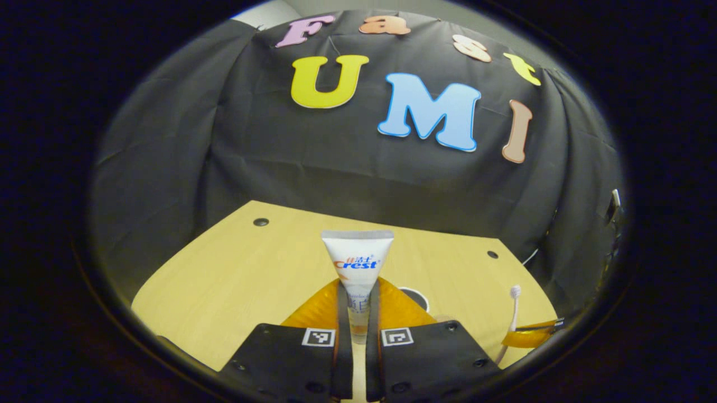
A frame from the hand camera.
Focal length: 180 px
Give a pixel on the yellow desktop, and its distance along the optical axis in mm. Answer in JSON.
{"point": [235, 274], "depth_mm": 327}
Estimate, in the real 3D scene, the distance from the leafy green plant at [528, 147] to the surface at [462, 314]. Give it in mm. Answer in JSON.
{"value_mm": null}
